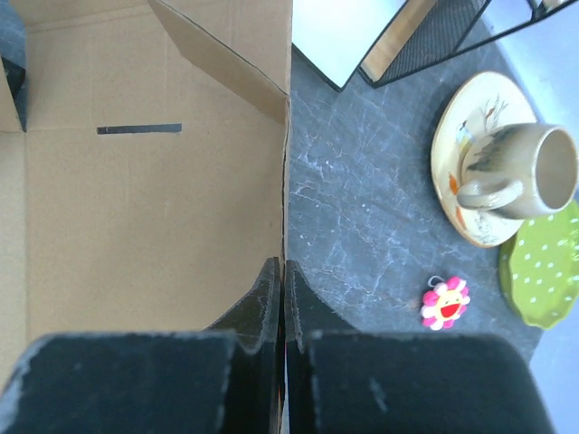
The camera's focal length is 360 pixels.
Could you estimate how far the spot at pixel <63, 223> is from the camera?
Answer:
22.1 cm
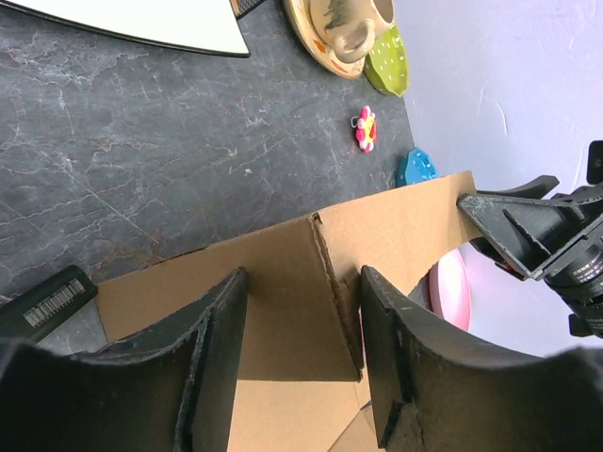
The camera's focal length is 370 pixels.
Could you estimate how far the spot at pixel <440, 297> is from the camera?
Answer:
73.1 cm
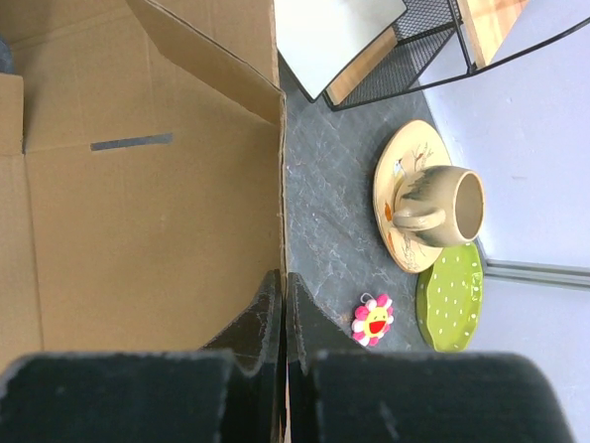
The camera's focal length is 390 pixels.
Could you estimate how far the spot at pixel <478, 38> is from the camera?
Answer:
30.6 cm
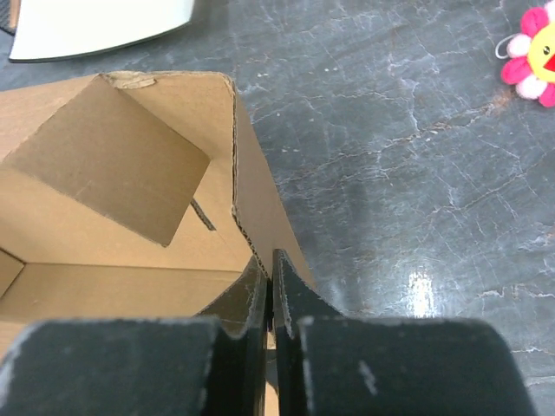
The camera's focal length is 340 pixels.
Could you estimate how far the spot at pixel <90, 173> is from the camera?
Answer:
12.3 cm
